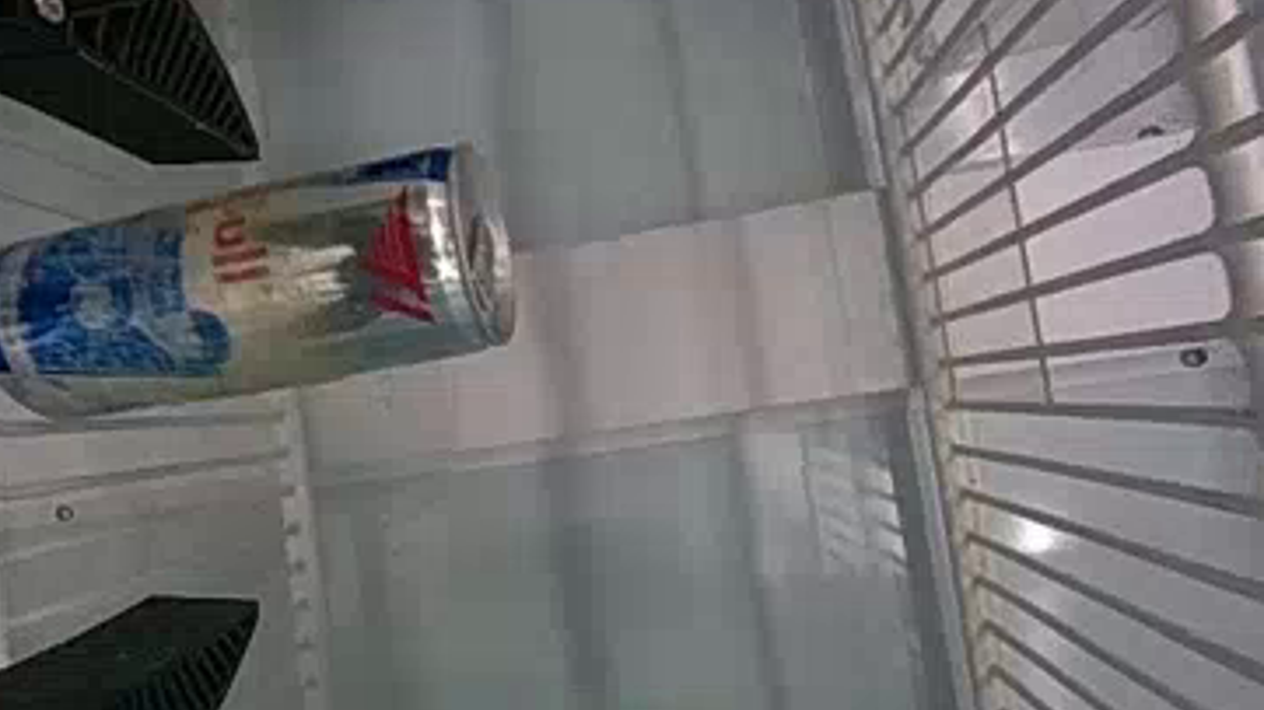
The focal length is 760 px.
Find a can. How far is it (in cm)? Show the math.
Position in the image: (323, 278)
Opposite edges: (223, 197), (264, 388)
Apparent size = √((264 − 223)² + (388 − 197)²) = 195 px
Physical size ≈ 4.8 cm
Depth = focal length × physical size ÷ apparent size = 760 × 4.8 ÷ 195 = 18.7 cm
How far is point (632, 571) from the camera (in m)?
0.34
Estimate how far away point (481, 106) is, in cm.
36.1
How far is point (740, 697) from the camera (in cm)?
33.6
